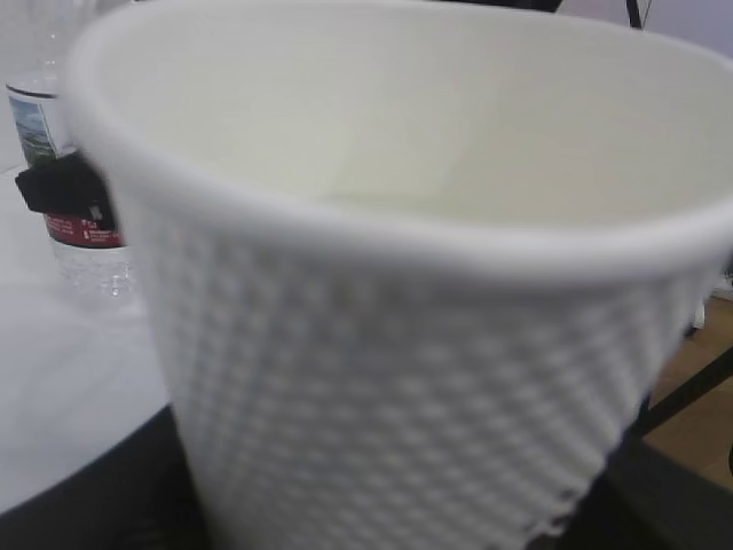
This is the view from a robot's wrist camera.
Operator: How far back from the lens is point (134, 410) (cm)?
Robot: 31.4 centimetres
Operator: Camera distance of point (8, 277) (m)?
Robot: 0.411 metres
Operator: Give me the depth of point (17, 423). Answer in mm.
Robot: 301 millimetres
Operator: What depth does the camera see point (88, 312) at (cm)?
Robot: 38.6 centimetres
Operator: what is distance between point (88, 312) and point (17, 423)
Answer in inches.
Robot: 3.9 inches
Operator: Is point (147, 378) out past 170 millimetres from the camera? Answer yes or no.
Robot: yes
